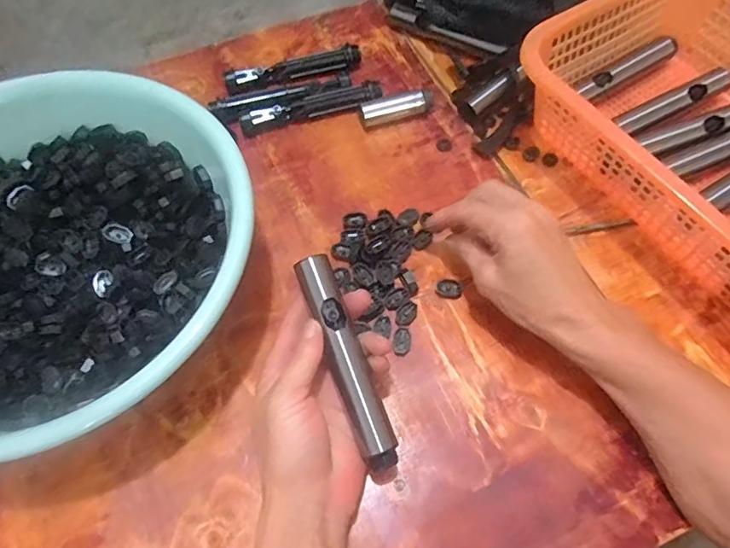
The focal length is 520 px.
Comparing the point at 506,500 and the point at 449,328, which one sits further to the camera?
the point at 449,328

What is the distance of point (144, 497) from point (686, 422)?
1.186ft

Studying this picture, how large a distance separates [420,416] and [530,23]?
1.242 feet

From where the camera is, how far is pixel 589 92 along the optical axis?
49.9cm

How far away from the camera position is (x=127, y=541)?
0.34 metres

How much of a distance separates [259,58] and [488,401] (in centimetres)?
42.4

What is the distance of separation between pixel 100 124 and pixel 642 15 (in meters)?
0.52

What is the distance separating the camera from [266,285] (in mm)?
428

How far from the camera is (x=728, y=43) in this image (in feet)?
1.65

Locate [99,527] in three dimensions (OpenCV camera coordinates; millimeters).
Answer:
(-174, 167, 338)

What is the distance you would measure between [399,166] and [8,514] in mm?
406

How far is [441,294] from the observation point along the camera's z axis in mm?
427

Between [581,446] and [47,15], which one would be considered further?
[47,15]

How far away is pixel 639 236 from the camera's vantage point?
1.498 feet

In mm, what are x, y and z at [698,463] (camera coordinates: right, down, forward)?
(213, 121, 328)

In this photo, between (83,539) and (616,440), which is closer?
(83,539)

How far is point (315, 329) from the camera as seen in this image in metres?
0.34

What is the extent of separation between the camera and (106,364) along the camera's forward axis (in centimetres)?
36.1

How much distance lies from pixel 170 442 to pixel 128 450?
2.9cm

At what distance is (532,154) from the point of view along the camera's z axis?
497mm

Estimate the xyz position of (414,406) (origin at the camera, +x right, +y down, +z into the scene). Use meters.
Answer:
(0.036, 0.098, 0.383)

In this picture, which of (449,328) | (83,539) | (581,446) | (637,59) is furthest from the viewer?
(637,59)

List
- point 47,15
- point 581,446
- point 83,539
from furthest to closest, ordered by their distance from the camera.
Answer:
1. point 47,15
2. point 581,446
3. point 83,539
